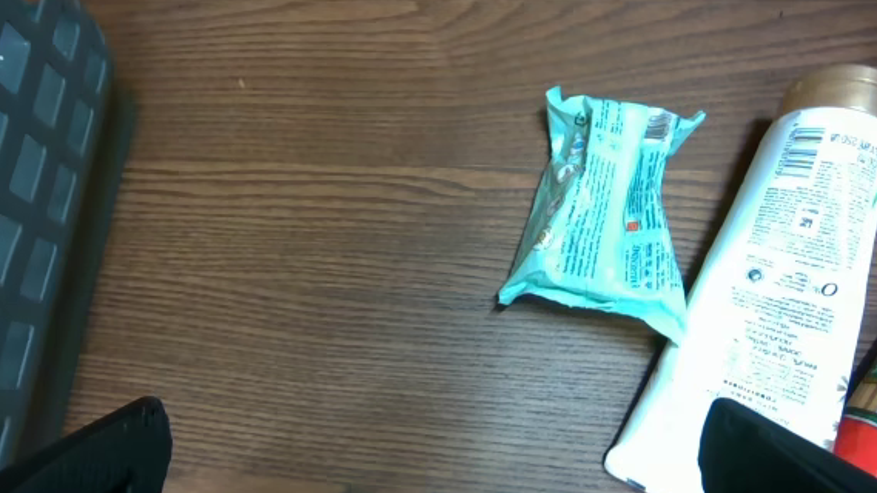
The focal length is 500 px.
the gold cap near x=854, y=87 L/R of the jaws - Right.
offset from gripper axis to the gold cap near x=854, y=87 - 19 cm to the right, 4 cm up.
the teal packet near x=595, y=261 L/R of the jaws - Right.
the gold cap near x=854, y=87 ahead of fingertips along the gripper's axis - 16 cm.
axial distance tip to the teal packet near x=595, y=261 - 12 cm.
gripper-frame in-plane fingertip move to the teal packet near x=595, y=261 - 7 cm to the right, 3 cm down.
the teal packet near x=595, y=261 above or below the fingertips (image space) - Above.
